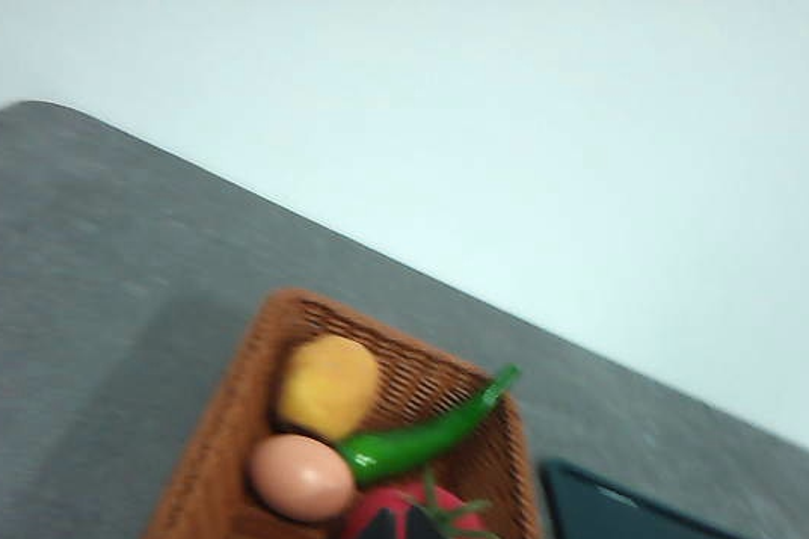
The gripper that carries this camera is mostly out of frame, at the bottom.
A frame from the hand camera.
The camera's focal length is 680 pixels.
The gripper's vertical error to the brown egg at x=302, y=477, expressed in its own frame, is 0.111 m down.
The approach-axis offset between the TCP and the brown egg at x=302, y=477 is 0.210 m.
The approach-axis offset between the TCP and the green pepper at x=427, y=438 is 0.298 m.
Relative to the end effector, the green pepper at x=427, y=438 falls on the right.
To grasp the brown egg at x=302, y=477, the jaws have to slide left.
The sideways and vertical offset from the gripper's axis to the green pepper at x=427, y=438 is 0.017 m right and 0.132 m down.
